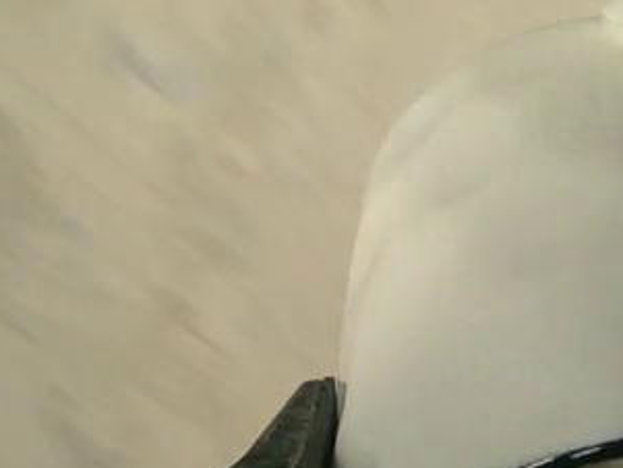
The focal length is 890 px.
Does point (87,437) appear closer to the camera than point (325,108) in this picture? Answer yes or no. no
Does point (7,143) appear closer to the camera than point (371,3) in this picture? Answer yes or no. no
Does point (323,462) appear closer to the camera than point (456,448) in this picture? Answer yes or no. no
